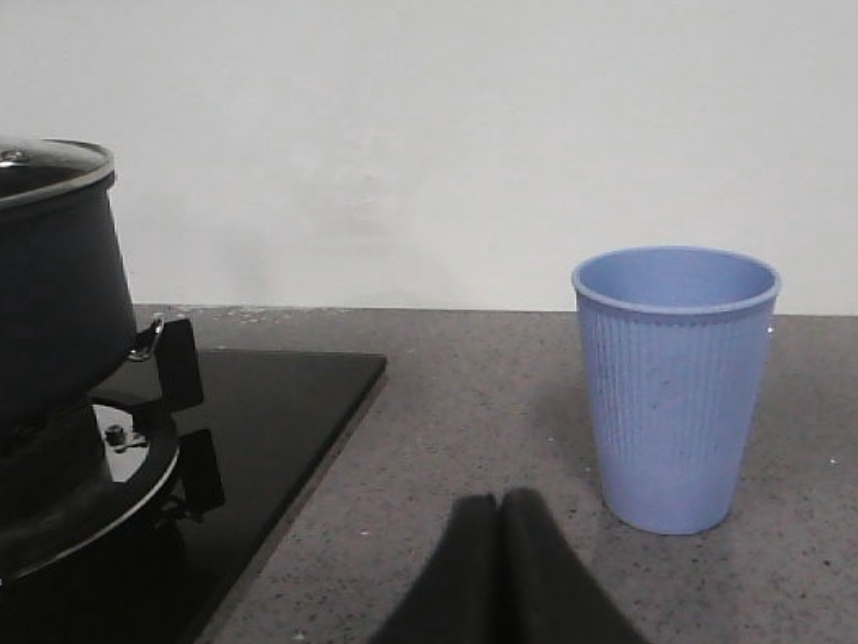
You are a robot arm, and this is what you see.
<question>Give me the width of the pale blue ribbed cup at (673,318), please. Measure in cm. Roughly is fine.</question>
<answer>7 cm</answer>
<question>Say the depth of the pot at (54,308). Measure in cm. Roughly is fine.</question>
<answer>32 cm</answer>
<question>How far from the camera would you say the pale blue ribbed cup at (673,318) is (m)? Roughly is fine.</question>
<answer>0.28 m</answer>
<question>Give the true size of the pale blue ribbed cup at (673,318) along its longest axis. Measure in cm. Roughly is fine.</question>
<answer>12 cm</answer>
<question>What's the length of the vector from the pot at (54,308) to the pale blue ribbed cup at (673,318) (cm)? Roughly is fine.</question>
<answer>24 cm</answer>
